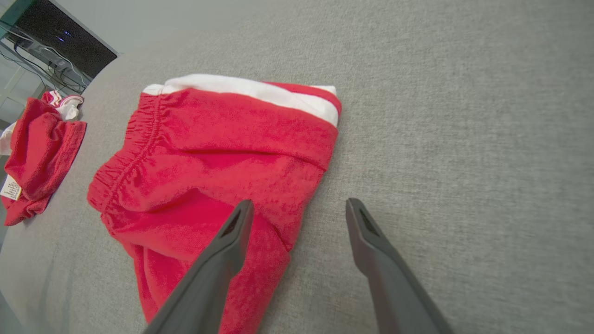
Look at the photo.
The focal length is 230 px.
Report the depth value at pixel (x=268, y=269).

approx. 4.3 in

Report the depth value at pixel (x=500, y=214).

approx. 3.9 in

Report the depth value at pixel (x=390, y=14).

approx. 7.2 in

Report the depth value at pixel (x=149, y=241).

approx. 5.0 in

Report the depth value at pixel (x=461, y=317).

approx. 3.6 in

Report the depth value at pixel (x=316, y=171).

approx. 4.9 in

